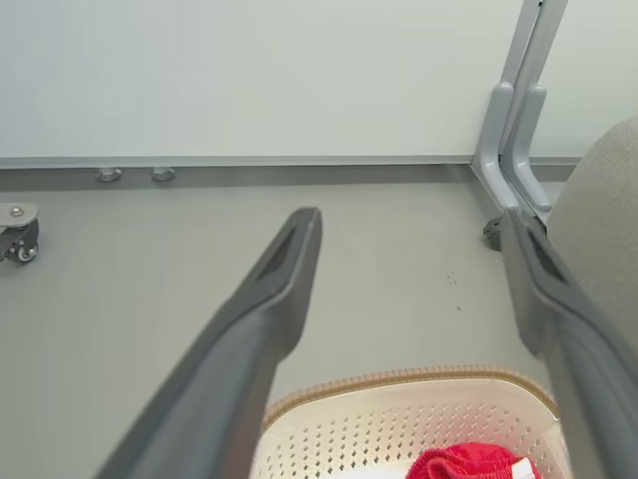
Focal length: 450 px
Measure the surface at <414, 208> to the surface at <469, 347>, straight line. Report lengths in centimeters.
approx 29.7 centimeters
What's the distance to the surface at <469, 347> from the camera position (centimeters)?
I'd say 61.6 centimeters.
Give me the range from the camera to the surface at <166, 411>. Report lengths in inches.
Estimated at 2.6 inches.
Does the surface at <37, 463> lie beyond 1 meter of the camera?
no
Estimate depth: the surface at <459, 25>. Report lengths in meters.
I'd estimate 0.661 meters.
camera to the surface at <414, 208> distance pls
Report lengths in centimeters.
That's 82.6 centimeters.
